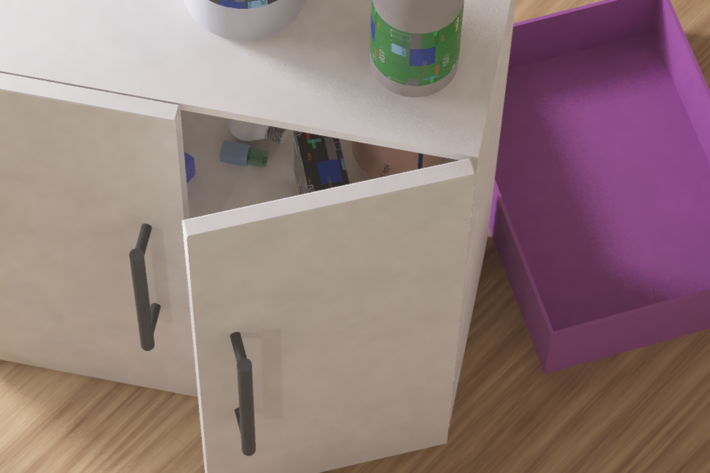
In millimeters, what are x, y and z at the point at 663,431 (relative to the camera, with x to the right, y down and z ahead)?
(256, 162, 2172)

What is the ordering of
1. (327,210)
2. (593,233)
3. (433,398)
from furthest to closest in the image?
(593,233) → (433,398) → (327,210)

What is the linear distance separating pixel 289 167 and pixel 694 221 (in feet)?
1.382

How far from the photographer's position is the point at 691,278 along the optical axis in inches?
88.12

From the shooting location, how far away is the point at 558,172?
90.06 inches

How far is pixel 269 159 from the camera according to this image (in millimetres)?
2030

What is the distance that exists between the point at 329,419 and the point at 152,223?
0.792 feet

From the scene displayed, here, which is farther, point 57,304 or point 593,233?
point 593,233

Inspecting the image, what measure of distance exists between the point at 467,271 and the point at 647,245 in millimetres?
348

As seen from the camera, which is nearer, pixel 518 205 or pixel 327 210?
pixel 327 210

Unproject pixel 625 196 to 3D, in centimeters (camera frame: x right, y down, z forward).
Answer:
(23.5, -3.4, 227.6)

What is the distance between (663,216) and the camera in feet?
7.439

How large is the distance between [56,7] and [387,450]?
20.25 inches

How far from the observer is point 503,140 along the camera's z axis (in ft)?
7.555

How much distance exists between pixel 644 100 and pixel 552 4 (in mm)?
130

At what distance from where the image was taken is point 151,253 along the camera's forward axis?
77.53 inches

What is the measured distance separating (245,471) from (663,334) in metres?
0.376

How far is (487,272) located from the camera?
7.356 feet

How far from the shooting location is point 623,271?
88.23 inches

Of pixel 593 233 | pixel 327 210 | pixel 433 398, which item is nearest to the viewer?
pixel 327 210

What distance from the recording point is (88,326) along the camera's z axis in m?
2.102

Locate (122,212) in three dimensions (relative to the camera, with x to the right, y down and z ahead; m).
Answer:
(-0.171, -0.018, 1.921)

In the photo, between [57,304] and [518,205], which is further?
[518,205]
